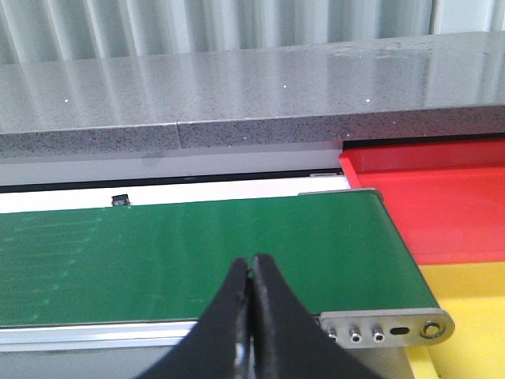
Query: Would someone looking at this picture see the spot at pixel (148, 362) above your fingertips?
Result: no
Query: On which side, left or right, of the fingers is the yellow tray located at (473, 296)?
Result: right
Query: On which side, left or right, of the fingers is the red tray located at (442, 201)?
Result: right
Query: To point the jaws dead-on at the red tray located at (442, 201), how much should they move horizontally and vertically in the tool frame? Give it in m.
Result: 0.23 right and 0.12 down
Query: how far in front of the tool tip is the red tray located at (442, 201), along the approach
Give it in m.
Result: 0.34
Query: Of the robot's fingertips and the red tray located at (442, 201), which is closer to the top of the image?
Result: the red tray located at (442, 201)
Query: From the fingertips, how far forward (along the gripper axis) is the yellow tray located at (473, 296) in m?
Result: 0.18
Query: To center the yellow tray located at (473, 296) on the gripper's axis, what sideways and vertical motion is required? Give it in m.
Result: 0.18 right and 0.14 down
